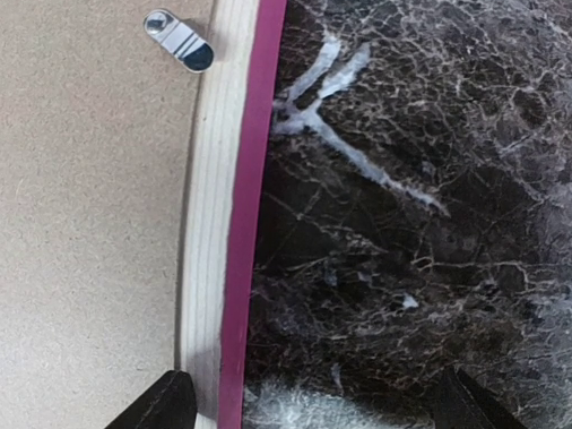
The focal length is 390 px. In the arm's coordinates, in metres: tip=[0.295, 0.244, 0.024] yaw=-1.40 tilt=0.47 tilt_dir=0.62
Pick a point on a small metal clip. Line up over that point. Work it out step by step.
Small metal clip: at (166, 28)
Going straight down, the gripper lands at: (325, 370)
Error right in the picture ≈ -0.043 m
Error up in the picture ≈ 0.100 m
Picture right, in the arm's axes = (cos(yaw), sin(yaw)) = (cos(-1.40), sin(-1.40)) = (0.170, -0.985)
Picture up, in the arm's axes = (-sin(yaw), cos(yaw)) = (0.985, 0.170)
Move = error right * picture right + error up * picture up = -0.043 * (0.170, -0.985) + 0.100 * (0.985, 0.170) = (0.091, 0.059) m
Target = tip + move = (0.295, 0.244) + (0.091, 0.059) = (0.386, 0.303) m
Length of the move = sqrt(0.091^2 + 0.059^2) = 0.108 m
Already lined up (within 0.02 m)? 0.108 >= 0.02, so no
